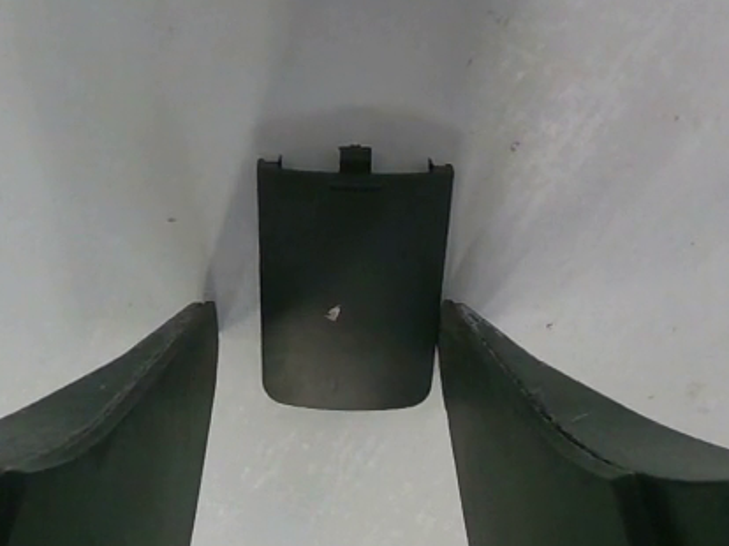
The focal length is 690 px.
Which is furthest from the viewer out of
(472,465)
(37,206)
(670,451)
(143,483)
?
(37,206)

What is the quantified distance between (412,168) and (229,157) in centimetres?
3.7

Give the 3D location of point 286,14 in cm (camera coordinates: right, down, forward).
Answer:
(-1.4, -4.7, 12.3)

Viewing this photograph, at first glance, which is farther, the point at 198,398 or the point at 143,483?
the point at 198,398

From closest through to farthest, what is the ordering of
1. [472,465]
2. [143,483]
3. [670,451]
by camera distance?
[670,451], [143,483], [472,465]

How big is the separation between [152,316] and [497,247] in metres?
0.08

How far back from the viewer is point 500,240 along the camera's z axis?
146 millimetres

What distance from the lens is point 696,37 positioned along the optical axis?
128 millimetres

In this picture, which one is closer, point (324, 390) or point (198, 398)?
point (198, 398)

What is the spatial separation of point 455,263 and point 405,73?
1.65 inches

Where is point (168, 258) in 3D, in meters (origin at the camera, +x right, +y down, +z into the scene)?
(-0.042, -0.003, 0.145)

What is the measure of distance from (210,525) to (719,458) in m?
0.14

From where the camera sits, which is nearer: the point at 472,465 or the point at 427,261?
the point at 472,465

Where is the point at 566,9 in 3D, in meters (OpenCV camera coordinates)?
(0.037, -0.048, 0.125)

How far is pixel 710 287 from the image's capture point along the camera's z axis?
15.2cm

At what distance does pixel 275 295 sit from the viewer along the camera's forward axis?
144 mm

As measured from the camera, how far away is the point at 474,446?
0.376 ft

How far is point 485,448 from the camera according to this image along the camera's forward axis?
0.11 meters

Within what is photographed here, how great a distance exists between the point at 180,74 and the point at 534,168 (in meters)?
0.07

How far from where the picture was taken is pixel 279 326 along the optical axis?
148 mm

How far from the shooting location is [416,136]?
0.14 meters

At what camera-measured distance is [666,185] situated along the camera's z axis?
0.14 m

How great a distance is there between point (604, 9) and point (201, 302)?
100 mm
